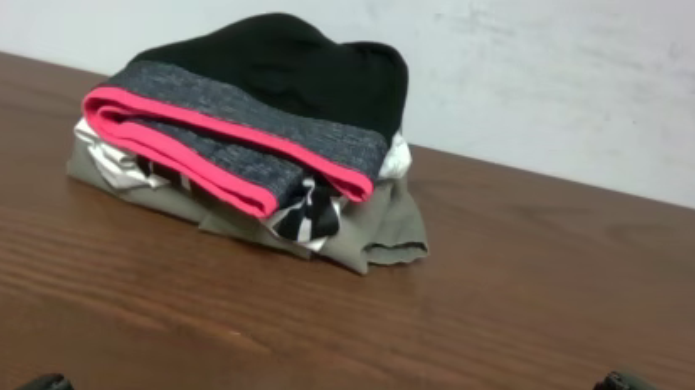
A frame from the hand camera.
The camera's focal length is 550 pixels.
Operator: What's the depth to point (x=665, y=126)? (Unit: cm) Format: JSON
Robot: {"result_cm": 59}
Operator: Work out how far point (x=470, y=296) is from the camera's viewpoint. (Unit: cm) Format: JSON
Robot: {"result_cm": 40}
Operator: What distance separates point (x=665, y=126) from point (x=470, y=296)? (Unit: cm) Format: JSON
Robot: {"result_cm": 35}
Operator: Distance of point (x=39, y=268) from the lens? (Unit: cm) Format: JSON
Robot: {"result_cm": 33}
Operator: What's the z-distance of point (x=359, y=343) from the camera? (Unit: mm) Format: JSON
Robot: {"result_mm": 337}
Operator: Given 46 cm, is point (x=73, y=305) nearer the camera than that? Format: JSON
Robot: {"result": true}
